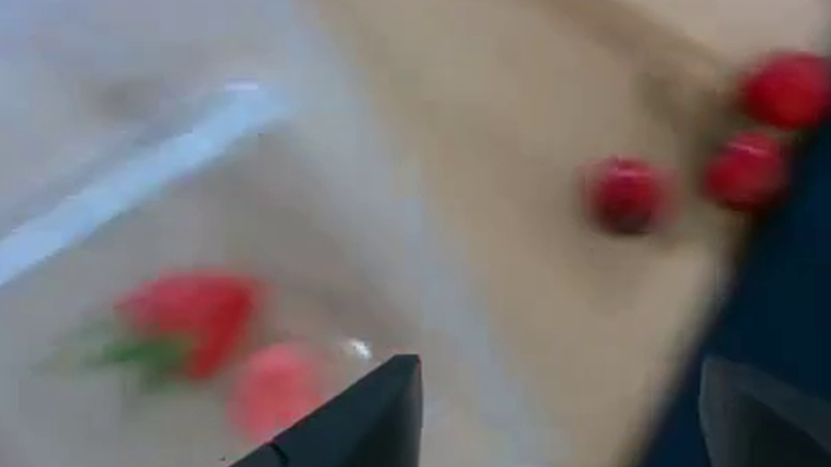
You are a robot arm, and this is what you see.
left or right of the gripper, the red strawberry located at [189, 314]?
left
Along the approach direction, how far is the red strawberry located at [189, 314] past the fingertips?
9.1 cm
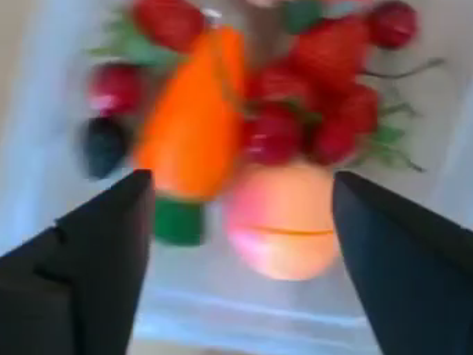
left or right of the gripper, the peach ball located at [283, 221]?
right
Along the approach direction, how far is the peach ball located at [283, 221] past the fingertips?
5.1 cm
